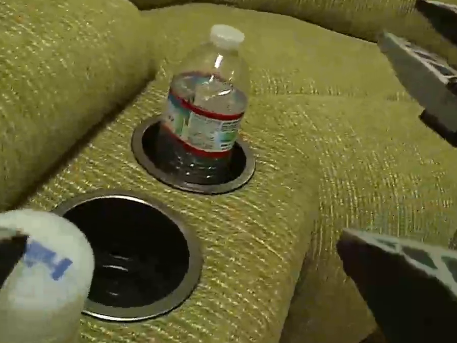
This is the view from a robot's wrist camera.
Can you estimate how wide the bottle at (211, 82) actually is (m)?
0.06
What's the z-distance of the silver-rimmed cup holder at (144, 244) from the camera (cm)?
36
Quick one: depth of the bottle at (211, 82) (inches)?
15
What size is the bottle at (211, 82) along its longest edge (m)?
0.13
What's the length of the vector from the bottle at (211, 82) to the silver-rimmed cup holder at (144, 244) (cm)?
13
